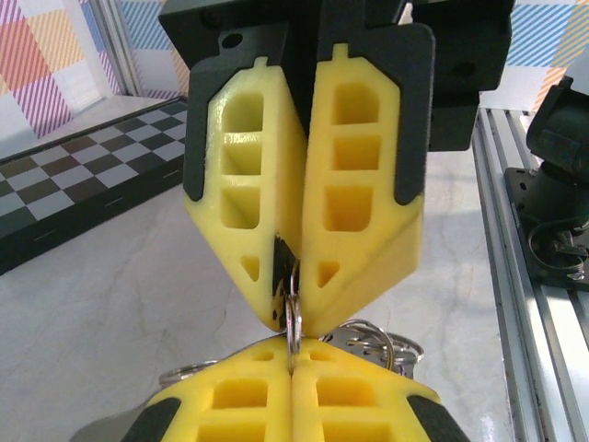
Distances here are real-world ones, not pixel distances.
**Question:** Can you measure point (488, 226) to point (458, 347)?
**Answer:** 17.3 centimetres

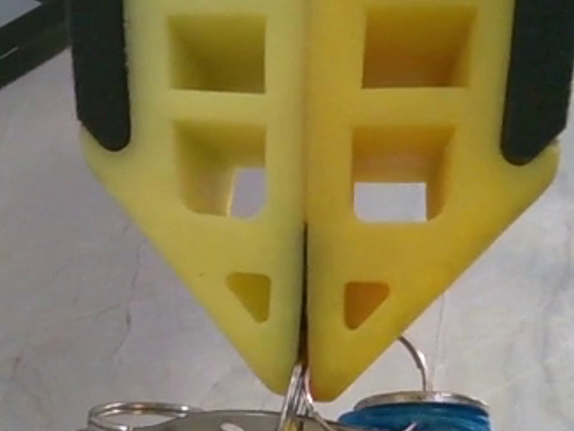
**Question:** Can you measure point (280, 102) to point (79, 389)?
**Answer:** 26.3 centimetres

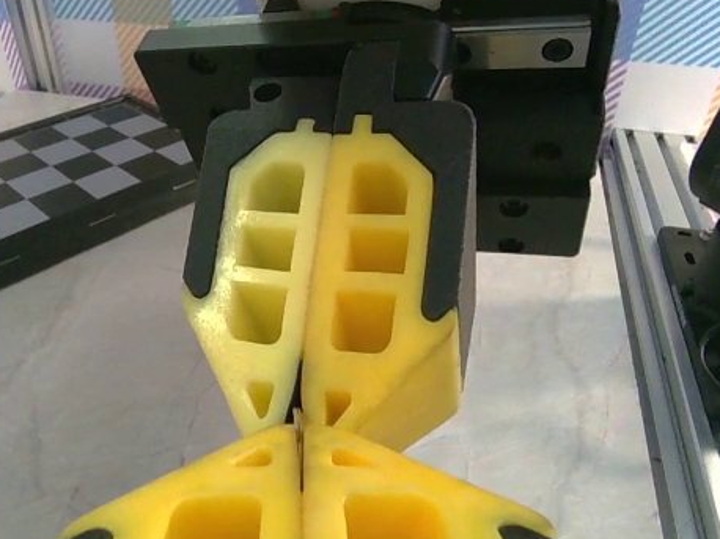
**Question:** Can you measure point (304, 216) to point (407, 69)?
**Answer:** 3.5 centimetres

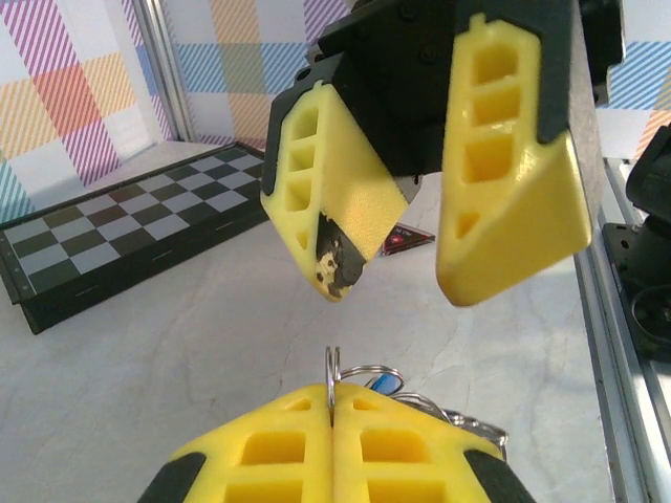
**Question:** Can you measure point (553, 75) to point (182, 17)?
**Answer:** 83.0 centimetres

